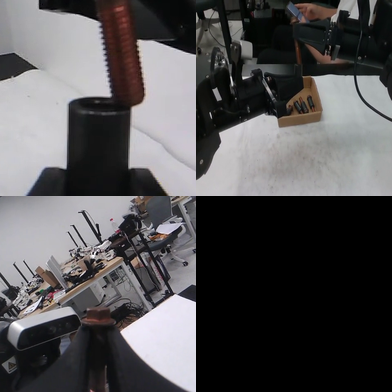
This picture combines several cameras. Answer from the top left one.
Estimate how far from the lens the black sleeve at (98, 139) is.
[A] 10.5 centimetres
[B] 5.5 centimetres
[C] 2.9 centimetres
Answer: [A] 10.5 centimetres
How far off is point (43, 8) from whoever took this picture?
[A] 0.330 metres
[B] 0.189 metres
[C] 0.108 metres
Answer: [B] 0.189 metres
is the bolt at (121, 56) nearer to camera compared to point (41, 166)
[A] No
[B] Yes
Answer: [B] Yes
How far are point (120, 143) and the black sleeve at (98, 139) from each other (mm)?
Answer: 6 millimetres
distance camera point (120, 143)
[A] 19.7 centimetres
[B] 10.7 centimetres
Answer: [B] 10.7 centimetres
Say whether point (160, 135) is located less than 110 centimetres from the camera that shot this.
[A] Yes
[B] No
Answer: [A] Yes
